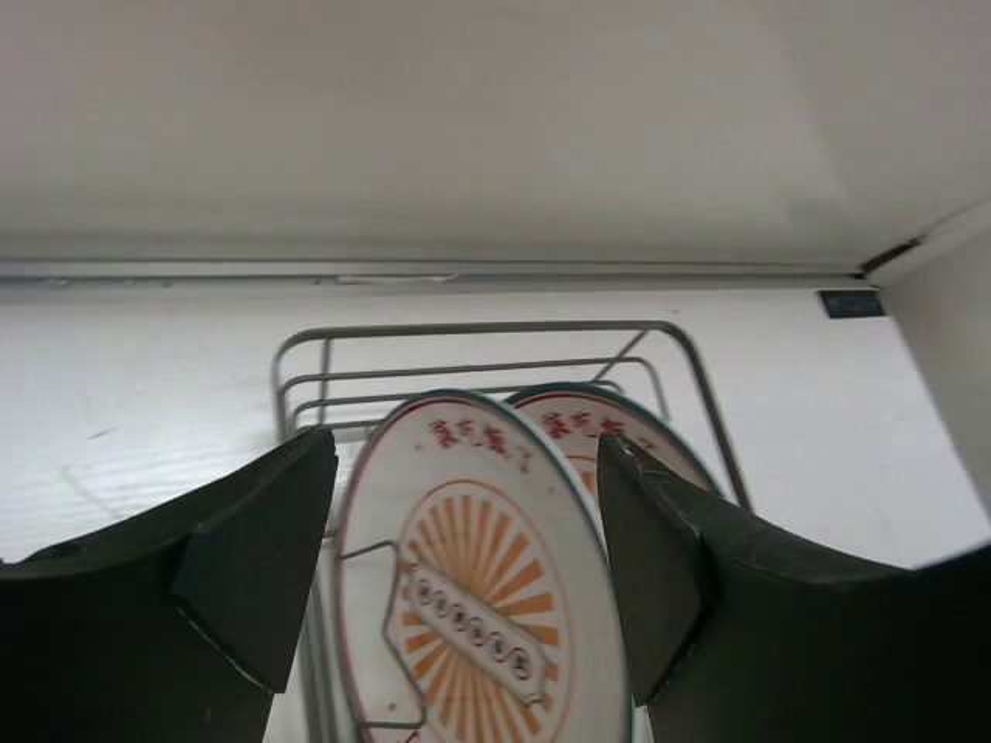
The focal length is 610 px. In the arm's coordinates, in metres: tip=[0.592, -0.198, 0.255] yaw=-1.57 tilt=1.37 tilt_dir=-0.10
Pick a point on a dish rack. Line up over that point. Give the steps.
Dish rack: at (301, 390)
Spot straight below the gripper: (305, 575)
Offset right in the picture ≈ -0.017 m
Offset up in the picture ≈ 0.109 m
Picture right, in the arm's axes = (cos(yaw), sin(yaw)) = (cos(-1.57), sin(-1.57)) = (0.001, -1.000)
Picture up, in the arm's axes = (-sin(yaw), cos(yaw)) = (1.000, 0.001)
Move = offset right × picture right + offset up × picture up = -0.017 × (0.001, -1.000) + 0.109 × (1.000, 0.001) = (0.109, 0.017) m
Target = tip + move = (0.592, -0.198) + (0.109, 0.017) = (0.701, -0.181) m
Length of the move = √(0.109² + 0.017²) = 0.110 m
Already lined up (within 0.02 m)? 0.110 ≥ 0.02, so no
